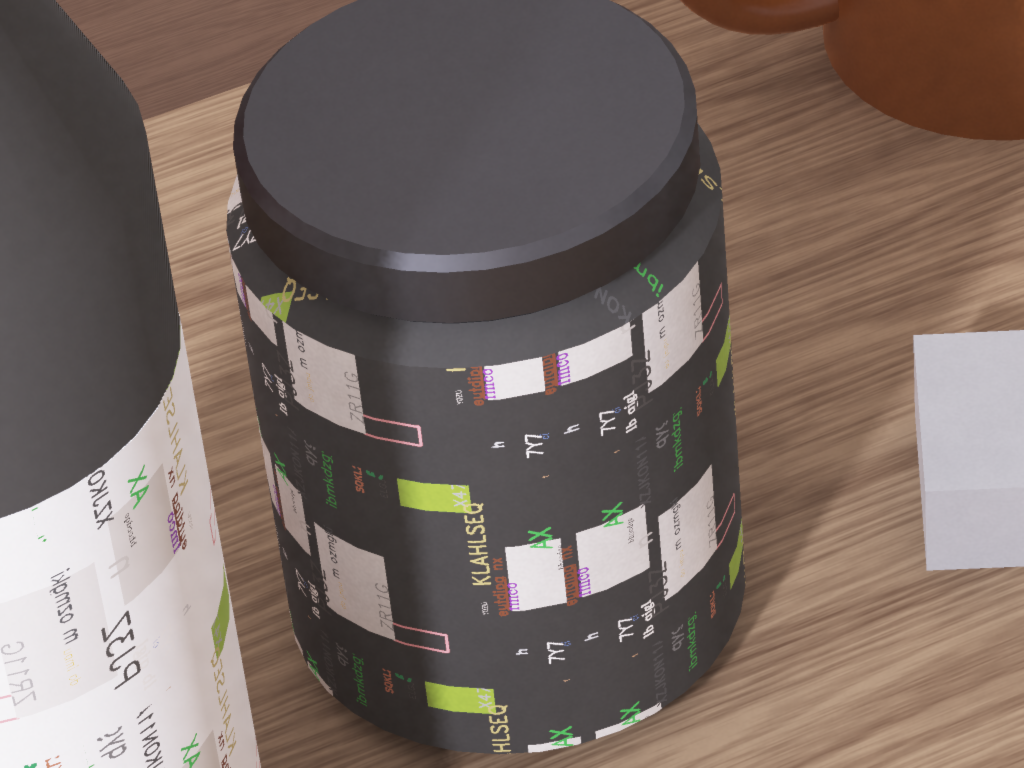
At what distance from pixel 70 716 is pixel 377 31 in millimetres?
152

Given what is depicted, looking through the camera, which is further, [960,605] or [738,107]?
[738,107]

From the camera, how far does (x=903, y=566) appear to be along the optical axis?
0.786 m

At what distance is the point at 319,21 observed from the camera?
2.381 feet

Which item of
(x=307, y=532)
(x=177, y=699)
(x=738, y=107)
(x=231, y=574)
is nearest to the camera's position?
(x=177, y=699)

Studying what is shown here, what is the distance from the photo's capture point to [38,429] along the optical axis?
1.938 feet

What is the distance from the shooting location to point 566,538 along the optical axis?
28.20 inches

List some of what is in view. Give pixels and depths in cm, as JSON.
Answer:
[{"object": "jar", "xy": [491, 365], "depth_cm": 68.7}]

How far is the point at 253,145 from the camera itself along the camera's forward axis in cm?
70.2

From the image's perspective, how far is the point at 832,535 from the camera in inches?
31.23

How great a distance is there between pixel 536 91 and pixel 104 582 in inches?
5.36

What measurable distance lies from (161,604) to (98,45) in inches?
55.19

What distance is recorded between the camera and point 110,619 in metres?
0.621

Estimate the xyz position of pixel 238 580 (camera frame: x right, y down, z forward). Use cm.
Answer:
(-5.2, 3.8, 79.7)

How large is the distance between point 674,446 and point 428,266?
2.58 inches

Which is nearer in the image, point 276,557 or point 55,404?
point 55,404

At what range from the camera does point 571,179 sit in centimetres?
68.9

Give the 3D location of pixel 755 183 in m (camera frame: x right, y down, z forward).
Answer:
(0.051, -0.042, 0.871)
